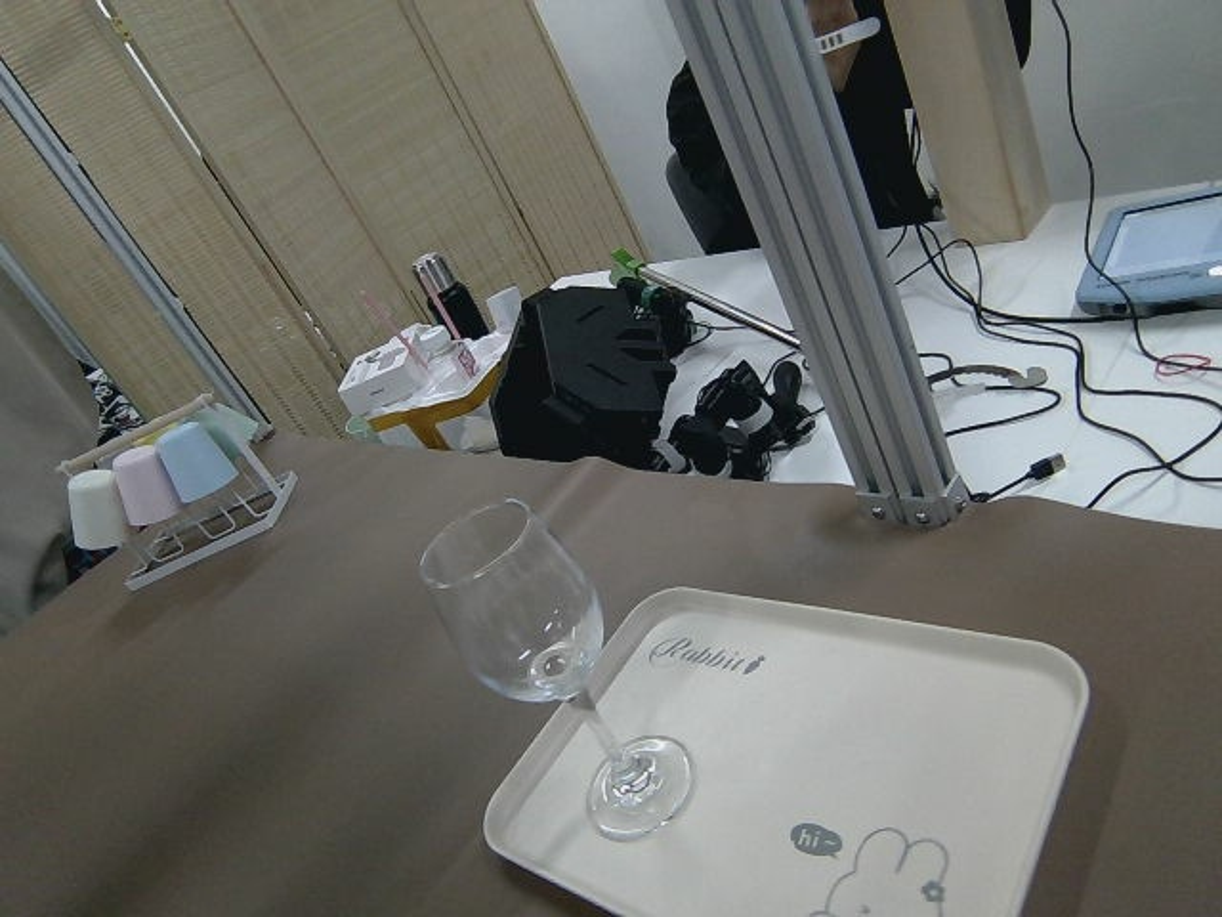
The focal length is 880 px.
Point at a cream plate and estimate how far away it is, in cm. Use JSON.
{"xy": [879, 744], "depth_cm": 47.7}
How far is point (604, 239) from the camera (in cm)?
268.9
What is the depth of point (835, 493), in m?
0.67
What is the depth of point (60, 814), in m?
0.80
